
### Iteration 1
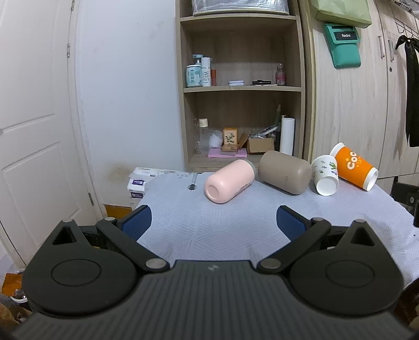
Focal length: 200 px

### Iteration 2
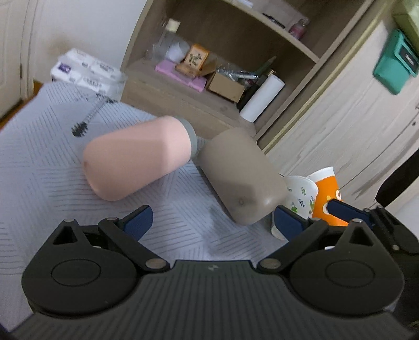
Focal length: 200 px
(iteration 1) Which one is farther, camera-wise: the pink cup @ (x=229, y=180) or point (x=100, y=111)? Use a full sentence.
Comparing how far the pink cup @ (x=229, y=180) and point (x=100, y=111) are from the camera, the farther is point (x=100, y=111).
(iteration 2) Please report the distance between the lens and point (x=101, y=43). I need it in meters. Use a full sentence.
Point (x=101, y=43) appears at a camera distance of 0.712 metres.
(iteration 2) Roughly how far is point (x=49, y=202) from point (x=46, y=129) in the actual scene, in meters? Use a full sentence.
A string stretched from point (x=49, y=202) to point (x=46, y=129) would measure 0.095 metres.
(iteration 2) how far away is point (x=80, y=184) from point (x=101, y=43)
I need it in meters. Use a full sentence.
The direct distance between point (x=101, y=43) and point (x=80, y=184) works out to 0.916 metres.
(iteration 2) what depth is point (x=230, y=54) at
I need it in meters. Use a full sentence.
The range from the camera to point (x=230, y=54) is 0.683 metres.
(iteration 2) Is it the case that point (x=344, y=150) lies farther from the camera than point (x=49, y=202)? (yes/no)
yes
